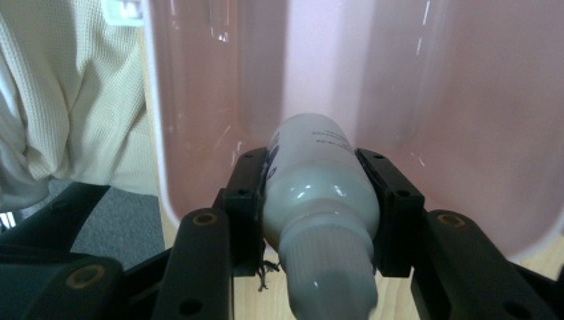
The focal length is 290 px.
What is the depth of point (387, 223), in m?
0.08
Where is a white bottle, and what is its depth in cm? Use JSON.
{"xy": [322, 210], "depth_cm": 7.3}
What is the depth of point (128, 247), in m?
1.05
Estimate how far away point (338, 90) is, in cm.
21.8
